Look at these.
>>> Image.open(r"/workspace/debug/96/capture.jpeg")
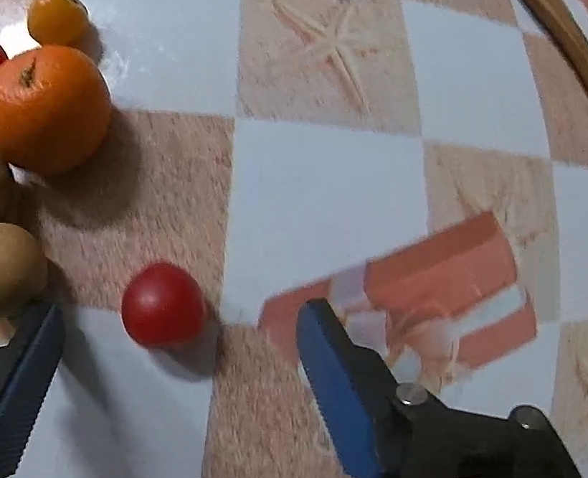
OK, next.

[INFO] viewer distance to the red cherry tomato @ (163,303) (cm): 10.4
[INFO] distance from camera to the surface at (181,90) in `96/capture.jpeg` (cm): 13.4
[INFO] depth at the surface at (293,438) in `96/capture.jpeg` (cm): 12.4
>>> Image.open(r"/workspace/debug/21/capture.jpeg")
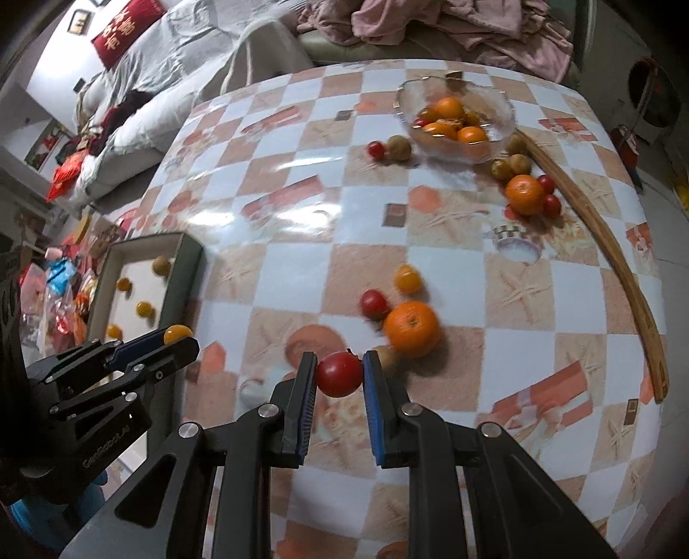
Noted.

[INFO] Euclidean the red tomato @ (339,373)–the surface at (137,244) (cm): 35.5
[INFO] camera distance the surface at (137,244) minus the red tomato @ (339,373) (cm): 18.2
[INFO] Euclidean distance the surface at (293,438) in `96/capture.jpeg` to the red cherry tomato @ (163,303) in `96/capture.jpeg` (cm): 5.9
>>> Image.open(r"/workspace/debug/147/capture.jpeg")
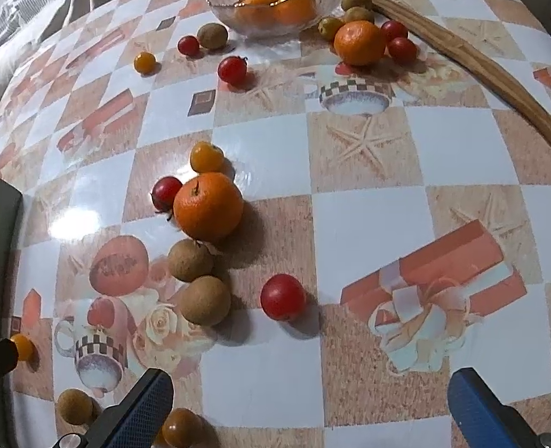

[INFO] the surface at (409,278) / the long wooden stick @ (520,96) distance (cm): 16.3
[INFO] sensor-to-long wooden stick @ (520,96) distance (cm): 17.4
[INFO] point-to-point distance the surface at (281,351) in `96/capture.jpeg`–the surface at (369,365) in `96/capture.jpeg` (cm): 4.1
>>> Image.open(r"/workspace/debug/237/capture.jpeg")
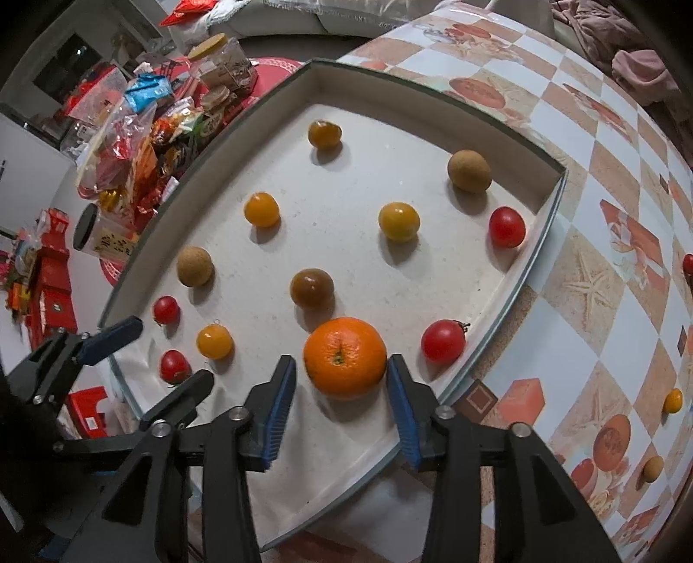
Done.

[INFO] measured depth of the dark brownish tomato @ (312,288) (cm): 12.9
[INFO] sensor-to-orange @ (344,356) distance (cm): 10.7
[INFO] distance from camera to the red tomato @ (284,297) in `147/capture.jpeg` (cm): 14.9
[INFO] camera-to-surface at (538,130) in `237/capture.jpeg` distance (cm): 13.9
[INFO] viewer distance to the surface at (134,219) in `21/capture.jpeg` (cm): 35.7
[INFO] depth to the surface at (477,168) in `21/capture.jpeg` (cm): 21.6
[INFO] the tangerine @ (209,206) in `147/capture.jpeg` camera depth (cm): 16.6
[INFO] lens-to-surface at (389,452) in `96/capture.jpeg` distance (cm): 7.1
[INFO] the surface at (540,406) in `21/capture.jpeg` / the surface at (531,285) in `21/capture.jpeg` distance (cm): 9.8
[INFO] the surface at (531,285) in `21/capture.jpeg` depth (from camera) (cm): 17.4
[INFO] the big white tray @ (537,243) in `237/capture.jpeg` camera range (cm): 10.0
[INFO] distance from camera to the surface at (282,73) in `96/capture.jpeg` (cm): 14.2
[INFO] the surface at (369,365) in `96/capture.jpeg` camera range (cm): 9.2
